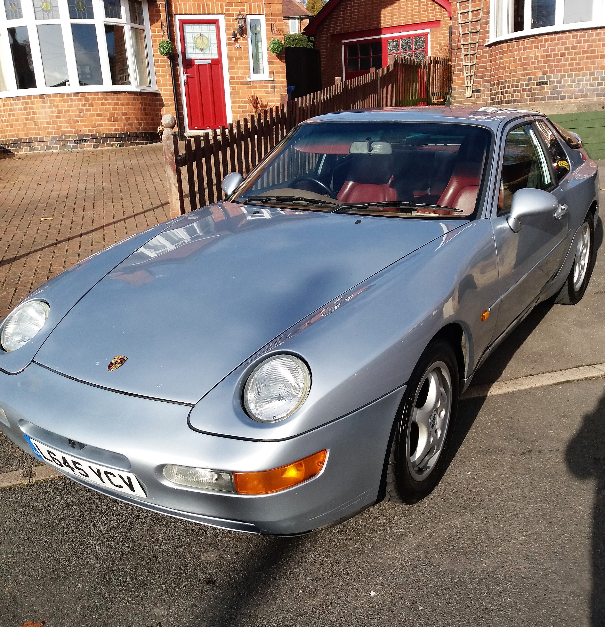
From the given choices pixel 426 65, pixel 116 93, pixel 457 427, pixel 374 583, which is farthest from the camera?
pixel 426 65

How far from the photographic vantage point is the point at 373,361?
7.07 ft

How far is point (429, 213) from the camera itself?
317 centimetres

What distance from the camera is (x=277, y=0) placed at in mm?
15565

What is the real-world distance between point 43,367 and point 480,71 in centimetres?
1376

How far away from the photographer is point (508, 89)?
13.2 m

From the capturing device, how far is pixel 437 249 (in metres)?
2.74

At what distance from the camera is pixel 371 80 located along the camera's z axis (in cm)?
1300

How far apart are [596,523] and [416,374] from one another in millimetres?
958

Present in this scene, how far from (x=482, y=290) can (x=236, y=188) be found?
1.80 metres

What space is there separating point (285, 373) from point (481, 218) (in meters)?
1.52

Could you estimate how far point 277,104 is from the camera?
16.0m

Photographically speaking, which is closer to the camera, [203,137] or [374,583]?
[374,583]

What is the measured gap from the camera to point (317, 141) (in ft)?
12.8

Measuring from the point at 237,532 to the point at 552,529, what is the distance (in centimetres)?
123

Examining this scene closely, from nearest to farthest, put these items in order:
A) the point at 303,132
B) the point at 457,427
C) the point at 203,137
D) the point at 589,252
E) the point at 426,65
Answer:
the point at 457,427, the point at 303,132, the point at 589,252, the point at 203,137, the point at 426,65

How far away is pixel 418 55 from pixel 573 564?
23.1 m

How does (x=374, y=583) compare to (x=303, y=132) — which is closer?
(x=374, y=583)

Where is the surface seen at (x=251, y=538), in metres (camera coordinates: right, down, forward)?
(-0.20, 0.90, 2.52)

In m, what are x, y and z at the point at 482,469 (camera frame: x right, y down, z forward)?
(0.83, 0.72, 2.89)

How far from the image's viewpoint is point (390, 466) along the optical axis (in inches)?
92.1

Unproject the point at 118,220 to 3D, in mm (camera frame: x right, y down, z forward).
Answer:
(-2289, -1160, 7848)
